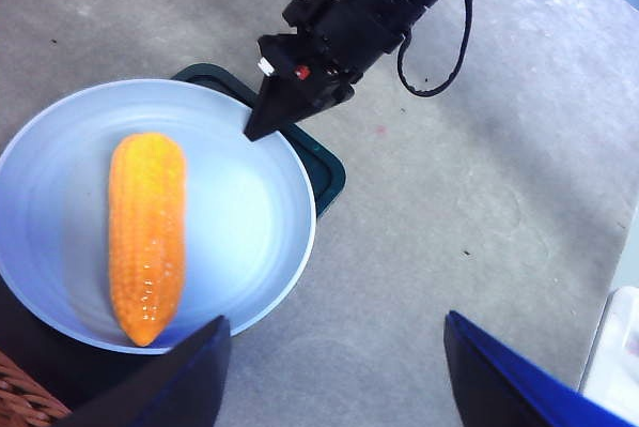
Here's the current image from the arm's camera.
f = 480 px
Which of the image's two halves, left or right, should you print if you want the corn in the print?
Left.
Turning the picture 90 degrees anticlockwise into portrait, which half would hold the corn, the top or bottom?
Bottom.
